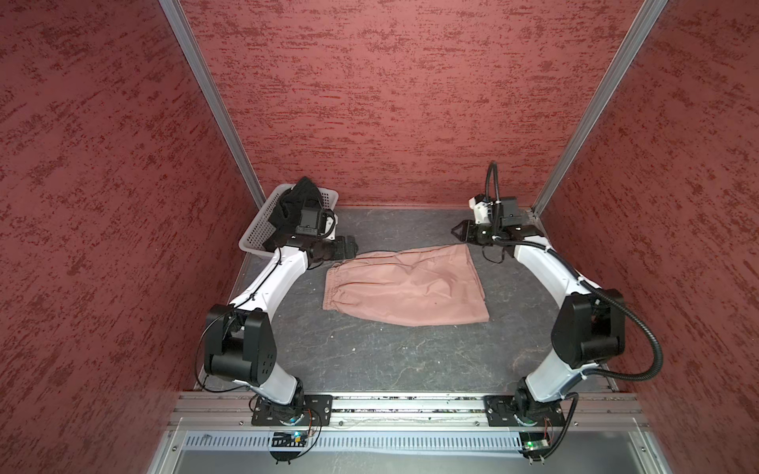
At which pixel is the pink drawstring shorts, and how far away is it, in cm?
(426, 286), 94.5 cm
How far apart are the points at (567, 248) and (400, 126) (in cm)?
77.4
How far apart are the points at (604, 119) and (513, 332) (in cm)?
73.2
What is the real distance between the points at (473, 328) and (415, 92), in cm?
75.7
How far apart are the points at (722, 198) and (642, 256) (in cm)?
22.2
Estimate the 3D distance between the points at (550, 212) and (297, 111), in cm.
105.9
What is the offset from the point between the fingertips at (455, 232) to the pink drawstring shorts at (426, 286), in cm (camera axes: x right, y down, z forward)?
-8.6, 17.7, 3.6
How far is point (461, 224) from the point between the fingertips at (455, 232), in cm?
7.3
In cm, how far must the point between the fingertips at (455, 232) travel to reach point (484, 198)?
14.6
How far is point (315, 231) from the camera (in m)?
0.685
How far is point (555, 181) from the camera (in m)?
1.135
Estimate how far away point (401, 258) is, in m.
1.039
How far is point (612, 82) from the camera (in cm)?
84.7
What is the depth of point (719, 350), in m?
0.584
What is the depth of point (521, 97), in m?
0.899
